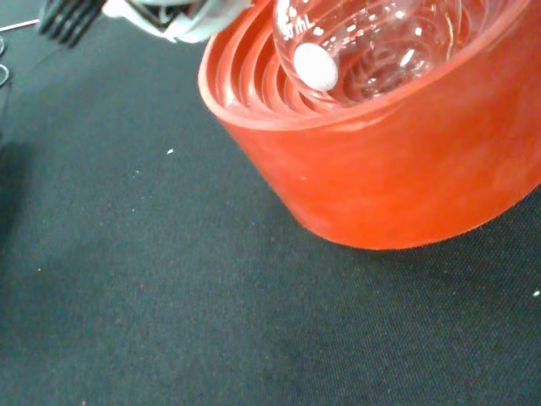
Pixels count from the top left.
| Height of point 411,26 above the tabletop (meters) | 0.036 |
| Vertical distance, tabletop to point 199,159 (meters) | 0.000 |
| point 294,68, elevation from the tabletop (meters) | 0.045 |
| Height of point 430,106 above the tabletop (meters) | 0.044 |
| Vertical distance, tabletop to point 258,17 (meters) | 0.044 |
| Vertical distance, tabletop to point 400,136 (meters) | 0.040 |
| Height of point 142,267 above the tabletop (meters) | 0.000 |
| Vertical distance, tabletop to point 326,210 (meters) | 0.019 |
